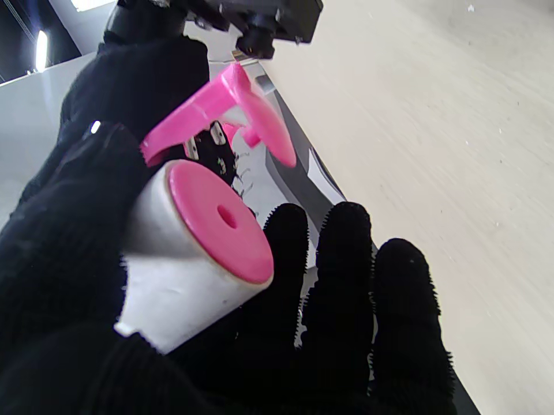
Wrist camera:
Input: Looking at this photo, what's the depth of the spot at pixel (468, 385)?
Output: 40.8cm
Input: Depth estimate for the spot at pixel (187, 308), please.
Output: 7.8cm
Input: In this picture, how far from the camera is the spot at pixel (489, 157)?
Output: 27.7cm
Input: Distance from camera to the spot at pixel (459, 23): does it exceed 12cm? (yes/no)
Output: Yes
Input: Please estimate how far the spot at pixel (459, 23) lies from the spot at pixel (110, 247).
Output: 30.1cm
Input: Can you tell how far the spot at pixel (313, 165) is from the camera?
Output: 75.5cm
